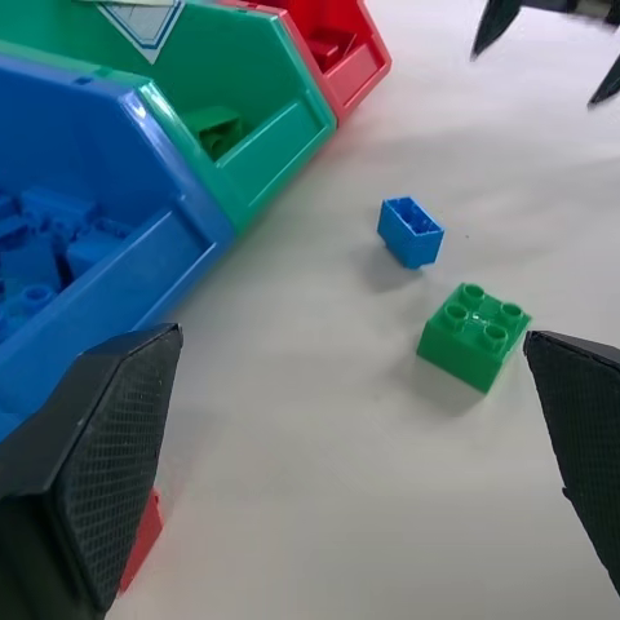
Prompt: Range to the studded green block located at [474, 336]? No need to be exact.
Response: 8 inches

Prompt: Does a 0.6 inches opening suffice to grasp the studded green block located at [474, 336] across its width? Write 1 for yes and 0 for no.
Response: 0

